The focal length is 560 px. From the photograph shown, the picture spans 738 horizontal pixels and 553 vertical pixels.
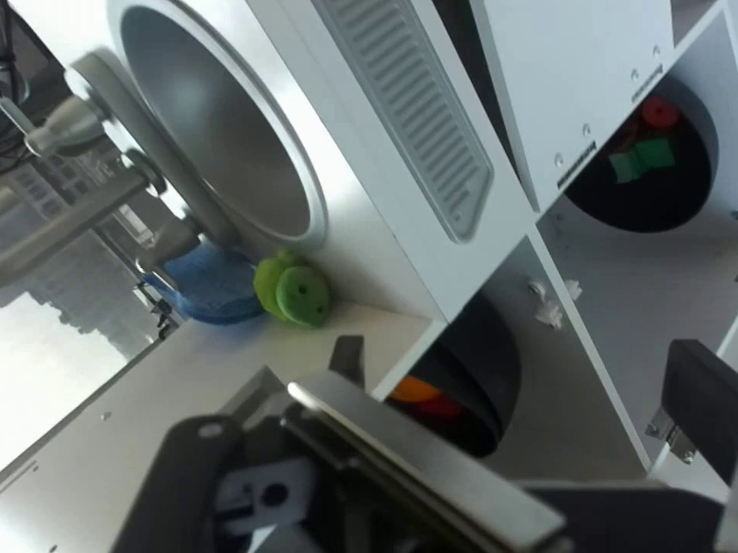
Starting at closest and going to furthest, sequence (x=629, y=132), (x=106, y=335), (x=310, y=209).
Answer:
1. (x=310, y=209)
2. (x=629, y=132)
3. (x=106, y=335)

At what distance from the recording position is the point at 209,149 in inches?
15.11

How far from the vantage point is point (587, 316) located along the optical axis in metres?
0.612

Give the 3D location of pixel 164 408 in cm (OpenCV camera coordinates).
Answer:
(-13.7, 9.0, 39.2)

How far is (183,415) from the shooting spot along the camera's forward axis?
0.371m

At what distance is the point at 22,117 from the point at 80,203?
137.2cm

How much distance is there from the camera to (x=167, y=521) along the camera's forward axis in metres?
0.081

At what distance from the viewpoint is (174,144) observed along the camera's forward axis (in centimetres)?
39.9

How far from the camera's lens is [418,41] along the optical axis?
0.871 ft

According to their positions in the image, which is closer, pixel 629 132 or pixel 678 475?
pixel 678 475

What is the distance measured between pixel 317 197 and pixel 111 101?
6.93 inches

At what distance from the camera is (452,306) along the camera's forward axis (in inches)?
11.38

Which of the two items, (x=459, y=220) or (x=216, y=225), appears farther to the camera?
(x=216, y=225)

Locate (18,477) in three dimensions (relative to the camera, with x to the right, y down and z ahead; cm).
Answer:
(-26.1, 15.1, 44.2)

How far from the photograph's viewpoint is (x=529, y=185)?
0.316m

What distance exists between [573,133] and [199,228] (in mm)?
280

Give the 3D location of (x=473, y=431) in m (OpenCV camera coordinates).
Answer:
(0.077, 0.114, 0.409)

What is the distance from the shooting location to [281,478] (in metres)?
0.107

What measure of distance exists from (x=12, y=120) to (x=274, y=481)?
1.694 meters

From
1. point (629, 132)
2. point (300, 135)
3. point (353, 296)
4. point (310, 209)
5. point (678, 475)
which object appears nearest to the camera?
point (300, 135)

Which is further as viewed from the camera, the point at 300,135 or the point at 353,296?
the point at 353,296

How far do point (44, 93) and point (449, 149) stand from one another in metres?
1.762

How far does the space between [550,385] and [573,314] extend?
0.089 metres
